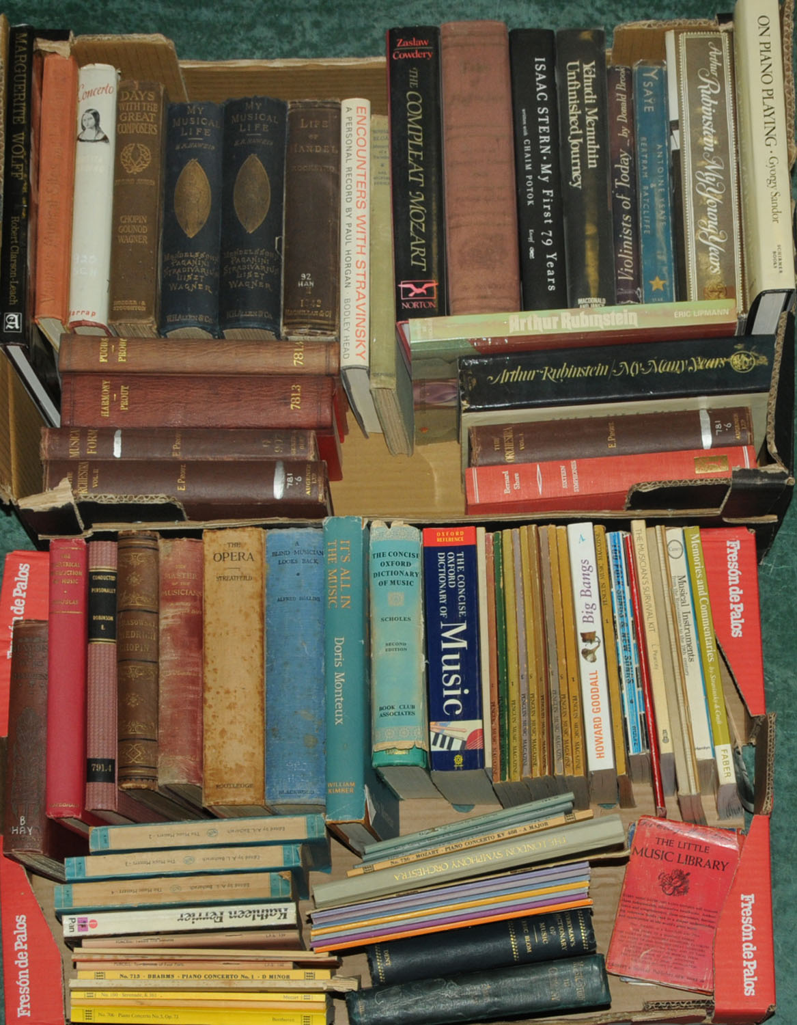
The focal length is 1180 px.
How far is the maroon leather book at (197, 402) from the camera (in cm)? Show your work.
Edges: (61, 399), (333, 404)
Physical size ≈ 34.2 cm
Apparent size = √((333 − 61)² + (404 − 399)²) = 272 px
Depth = focal length × physical size ÷ apparent size = 1180 × 34.2 ÷ 272 = 148.4 cm
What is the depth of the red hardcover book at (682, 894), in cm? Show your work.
Edges: (690, 823), (659, 984)
Physical size ≈ 18.3 cm
Apparent size = √((690 − 659)² + (984 − 823)²) = 164 px
Depth = focal length × physical size ÷ apparent size = 1180 × 18.3 ÷ 164 = 131.7 cm
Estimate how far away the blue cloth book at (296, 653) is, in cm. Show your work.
Edges: (295, 528), (295, 811)
Physical size ≈ 32.2 cm
Apparent size = 811 − 528 = 283 px
Depth = focal length × physical size ÷ apparent size = 1180 × 32.2 ÷ 283 = 134.3 cm
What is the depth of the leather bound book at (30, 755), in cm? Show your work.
Edges: (44, 622), (44, 877)
Physical size ≈ 29.7 cm
Apparent size = 877 − 622 = 255 px
Depth = focal length × physical size ÷ apparent size = 1180 × 29.7 ÷ 255 = 137.4 cm
